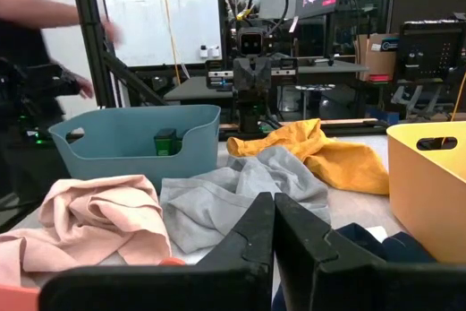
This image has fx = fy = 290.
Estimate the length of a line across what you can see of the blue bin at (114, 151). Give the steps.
Real size ~ 25.3 cm
Opposite edges: (60, 153), (217, 146)
Apparent size = sqrt((217 - 60)**2 + (153 - 146)**2) = 157 px
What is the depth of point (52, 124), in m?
0.818
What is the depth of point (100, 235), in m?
0.353
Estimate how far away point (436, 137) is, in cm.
41.7
